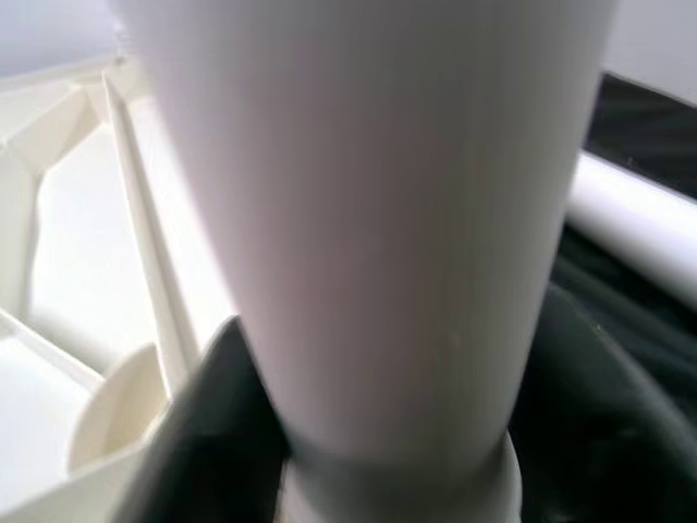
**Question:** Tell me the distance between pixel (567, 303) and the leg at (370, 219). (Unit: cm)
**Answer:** 4.0 centimeters.

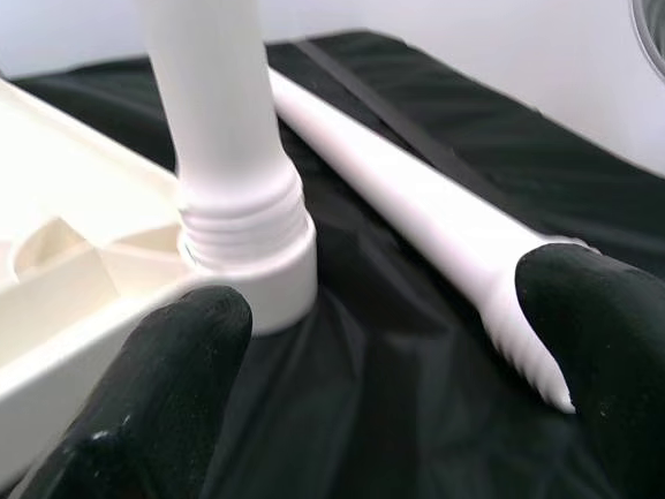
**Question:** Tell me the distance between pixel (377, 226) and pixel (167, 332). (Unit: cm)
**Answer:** 16.2 centimeters.

